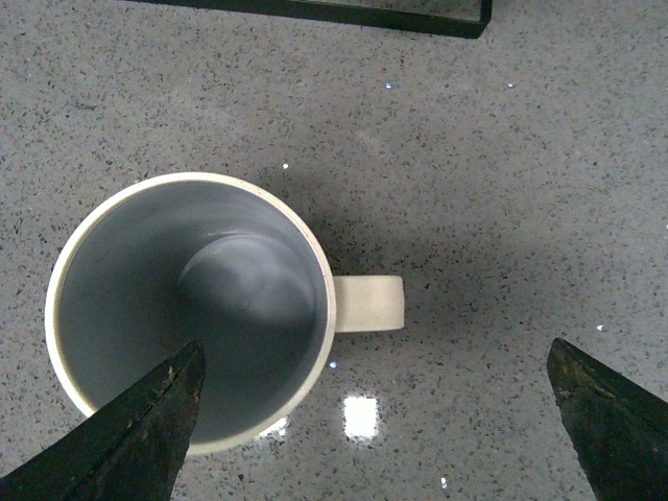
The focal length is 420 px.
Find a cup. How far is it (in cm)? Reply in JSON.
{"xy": [186, 256], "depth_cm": 20.3}
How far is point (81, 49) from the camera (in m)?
0.224
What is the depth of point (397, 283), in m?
0.140
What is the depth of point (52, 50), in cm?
22.3
